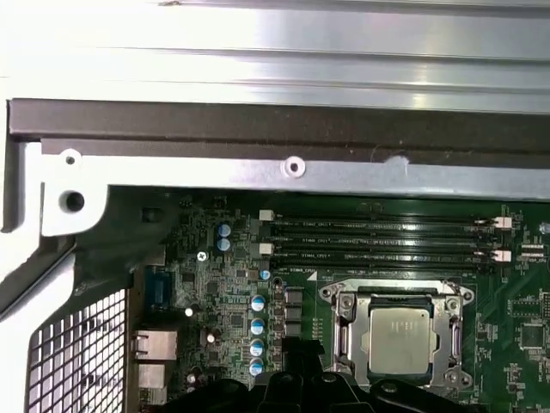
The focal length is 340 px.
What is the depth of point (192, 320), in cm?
22.3
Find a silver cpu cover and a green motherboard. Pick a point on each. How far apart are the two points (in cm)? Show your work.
Silver cpu cover: at (398, 327), depth ≈ 21.6 cm
Green motherboard: at (253, 257), depth ≈ 22.3 cm
Difference across the image ≈ 10.3 cm
Depth difference = 22.3 - 21.6 = 0.7 cm
Straight-line distance = √(difference across the image² + depth difference²) = √(10.3² + 0.7²) = 10.3 cm
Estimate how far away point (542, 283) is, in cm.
22.5
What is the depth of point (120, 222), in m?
0.12
